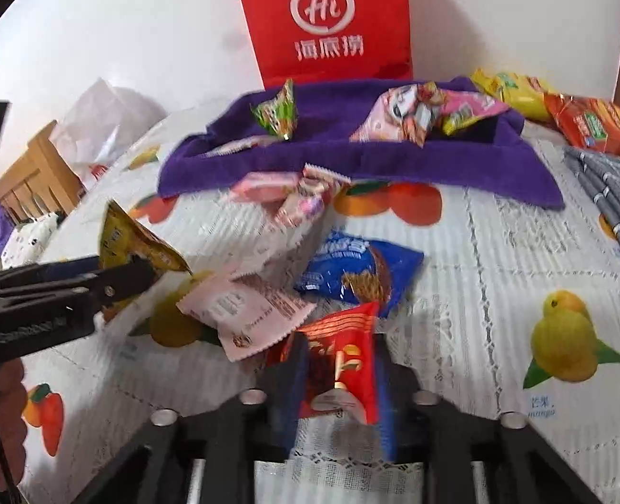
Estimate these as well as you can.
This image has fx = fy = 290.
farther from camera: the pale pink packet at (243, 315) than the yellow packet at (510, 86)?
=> no
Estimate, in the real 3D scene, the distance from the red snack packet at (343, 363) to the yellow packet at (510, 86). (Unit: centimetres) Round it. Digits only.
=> 43
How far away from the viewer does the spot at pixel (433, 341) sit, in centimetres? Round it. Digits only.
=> 14
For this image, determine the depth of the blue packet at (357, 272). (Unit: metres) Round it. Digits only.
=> 0.16
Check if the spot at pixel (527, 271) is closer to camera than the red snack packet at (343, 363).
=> no
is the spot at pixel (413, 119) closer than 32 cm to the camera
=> yes
